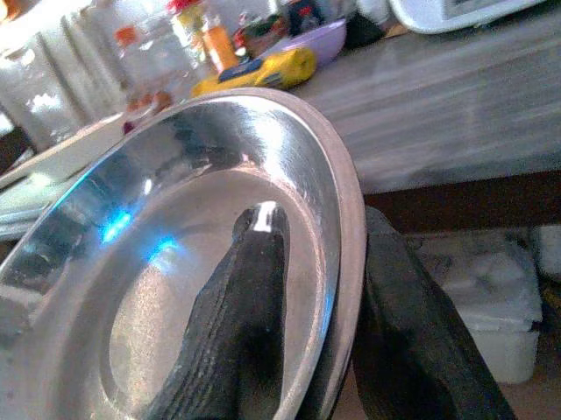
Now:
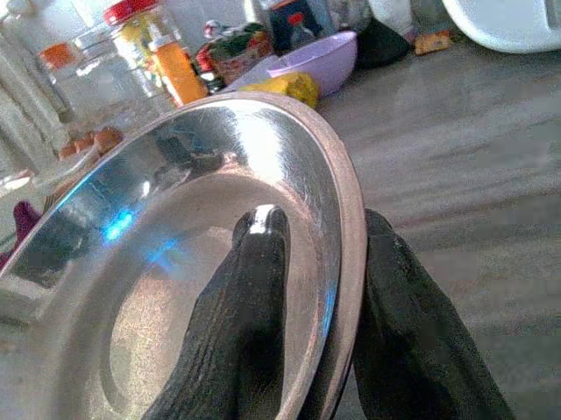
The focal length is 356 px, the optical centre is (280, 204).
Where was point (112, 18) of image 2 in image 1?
[173, 8]
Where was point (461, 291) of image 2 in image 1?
[356, 122]
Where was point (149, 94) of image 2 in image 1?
[194, 66]
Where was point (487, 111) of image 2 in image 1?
[404, 65]
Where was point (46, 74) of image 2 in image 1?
[116, 51]
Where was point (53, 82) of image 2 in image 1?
[121, 57]
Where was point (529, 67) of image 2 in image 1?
[436, 43]
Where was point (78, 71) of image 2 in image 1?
[141, 48]
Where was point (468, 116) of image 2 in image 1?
[394, 68]
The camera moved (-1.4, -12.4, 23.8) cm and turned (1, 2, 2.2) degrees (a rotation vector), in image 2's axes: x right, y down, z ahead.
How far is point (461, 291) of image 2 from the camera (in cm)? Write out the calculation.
Match in image 1: (356, 122)
Lens distortion: small
With the camera's turn undone = (356, 122) rotated by (-1, -2, -2.2) degrees = (340, 126)
Shift in y = 126 - 291 = -165 px
Pixels from centre = 126 - 204 = -78 px
Depth = (focal length × move down - pixels from centre × move ahead) / shift = (356 × (-12.4) - (-78) × 23.8) / (-165) = (-4414.4 - (-1856.4)) / (-165) = -2558 / (-165) = 15.5 cm
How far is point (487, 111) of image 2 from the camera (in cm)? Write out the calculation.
Match in image 1: (404, 65)
Lens distortion: small
With the camera's turn undone = (404, 65) rotated by (-1, -2, -2.2) degrees = (384, 69)
Shift in x = 384 - 487 = -103 px
Pixels from centre = 384 - 280 = 104 px
Depth = (focal length × move right - pixels from centre × move ahead) / shift = (356 × (-1.4) - 104 × 23.8) / (-103) = (-498.4 - 2475.2) / (-103) = -2973.6 / (-103) = 28.9 cm
